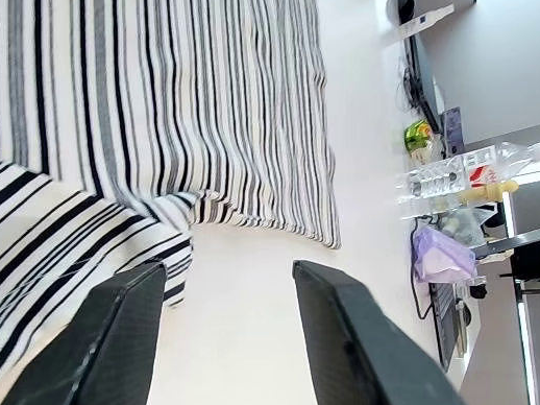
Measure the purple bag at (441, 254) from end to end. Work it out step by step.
Real size ≈ 12.2 cm
Endpoints: (415, 254), (474, 254)
Apparent size = 474 - 415 = 59 px
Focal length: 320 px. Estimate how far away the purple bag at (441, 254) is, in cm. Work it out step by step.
Distance from the camera = focal length × real size / apparent size = 320 × 12.2 / 59 = 66.2 cm
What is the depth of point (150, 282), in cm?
8.9
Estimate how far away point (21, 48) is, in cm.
12.5
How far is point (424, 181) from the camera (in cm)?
66.3
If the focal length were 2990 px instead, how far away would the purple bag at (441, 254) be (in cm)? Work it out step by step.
Distance from the camera = focal length × real size / apparent size = 2990 × 12.2 / 59 = 618.3 cm
